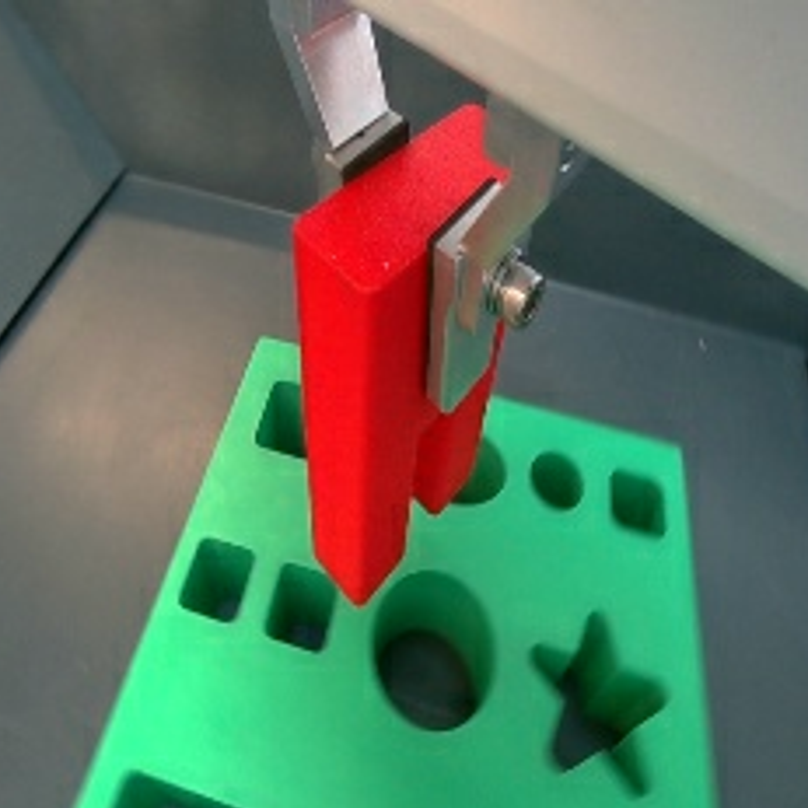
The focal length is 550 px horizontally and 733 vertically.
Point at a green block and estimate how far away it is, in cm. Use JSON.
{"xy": [267, 732], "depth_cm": 20.9}
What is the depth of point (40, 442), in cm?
32.4
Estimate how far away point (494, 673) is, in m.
0.224
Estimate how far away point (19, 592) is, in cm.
28.1
